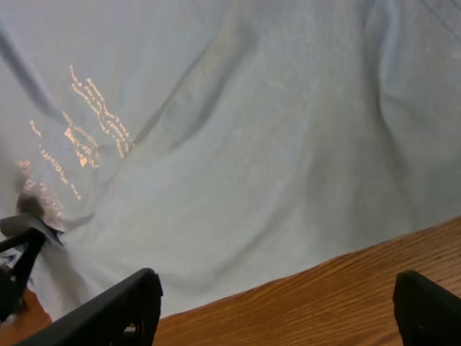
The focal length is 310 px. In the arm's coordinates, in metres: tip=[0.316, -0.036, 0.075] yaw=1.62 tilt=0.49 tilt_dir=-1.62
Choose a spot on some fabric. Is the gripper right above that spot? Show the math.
Fabric: at (237, 137)
Going straight down, the gripper lands at: (353, 185)
Error right in the image ≈ -0.074 m
Error up in the image ≈ 0.016 m
Image right, in the arm's axes = (cos(yaw), sin(yaw)) = (cos(1.62), sin(1.62)) = (-0.049, 0.999)
Image up, in the arm's axes = (-sin(yaw), cos(yaw)) = (-0.999, -0.049)
Move = error right × image right + error up × image up = -0.074 × (-0.049, 0.999) + 0.016 × (-0.999, -0.049) = (-0.012, -0.075) m
New position = tip + move = (0.316, -0.036) + (-0.012, -0.075) = (0.304, -0.111) m
Distance to move = √((-0.012)² + (-0.075)²) = 0.076 m
Lined up (within 0.02 m)? 0.076 ≥ 0.02, so no
